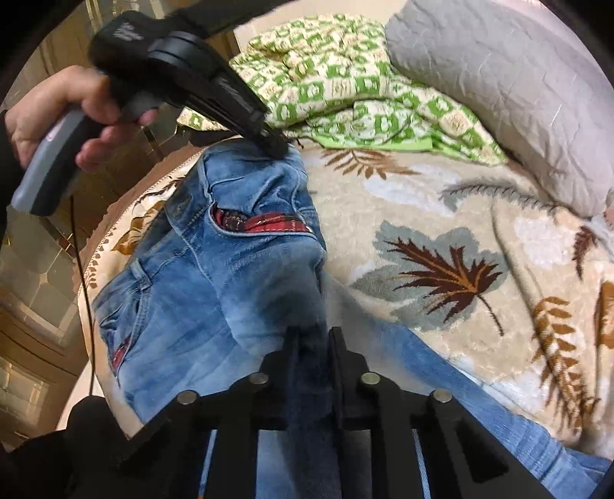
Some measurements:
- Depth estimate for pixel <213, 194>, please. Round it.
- 18 cm
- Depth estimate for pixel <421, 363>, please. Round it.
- 13 cm
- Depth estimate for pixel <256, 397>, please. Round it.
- 7 cm
